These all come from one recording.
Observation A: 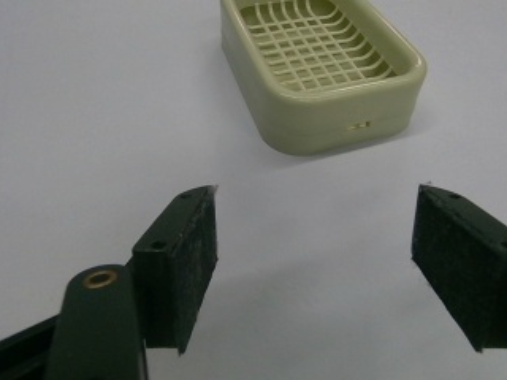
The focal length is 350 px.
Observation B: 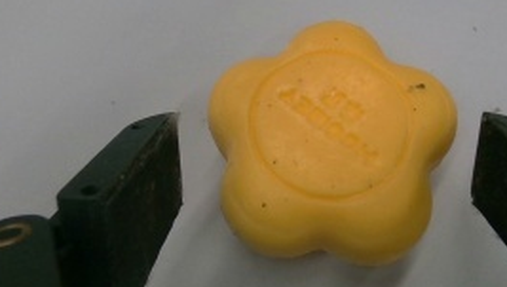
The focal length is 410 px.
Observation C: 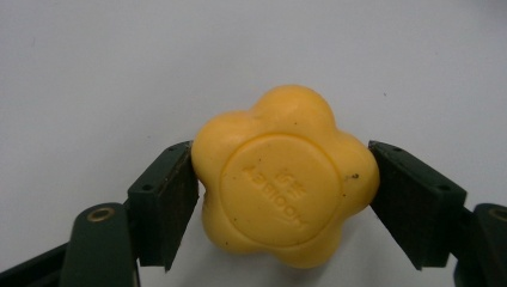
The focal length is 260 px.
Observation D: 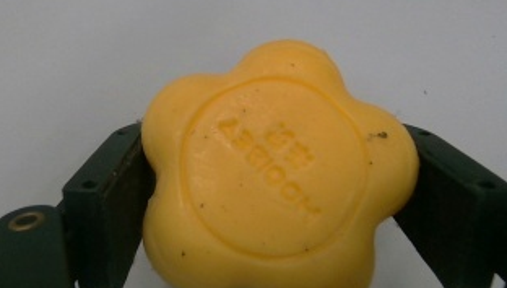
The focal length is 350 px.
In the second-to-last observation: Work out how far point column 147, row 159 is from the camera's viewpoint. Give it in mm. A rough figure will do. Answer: Roughly 132 millimetres.
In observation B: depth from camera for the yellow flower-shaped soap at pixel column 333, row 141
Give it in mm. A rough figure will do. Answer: The depth is 97 millimetres.
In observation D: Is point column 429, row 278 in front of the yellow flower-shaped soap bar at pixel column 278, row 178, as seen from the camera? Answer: nope
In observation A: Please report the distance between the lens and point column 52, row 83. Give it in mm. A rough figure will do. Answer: Approximately 208 millimetres.
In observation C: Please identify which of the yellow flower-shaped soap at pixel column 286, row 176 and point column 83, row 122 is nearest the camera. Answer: It's the yellow flower-shaped soap at pixel column 286, row 176.
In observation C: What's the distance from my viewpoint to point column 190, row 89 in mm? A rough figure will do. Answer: About 148 millimetres.
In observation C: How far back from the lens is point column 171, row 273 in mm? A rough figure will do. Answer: 111 millimetres from the camera.
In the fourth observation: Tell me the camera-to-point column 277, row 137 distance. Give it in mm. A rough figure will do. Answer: I'd estimate 72 millimetres.
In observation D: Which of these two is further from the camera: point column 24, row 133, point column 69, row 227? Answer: Point column 24, row 133 sits farther back.
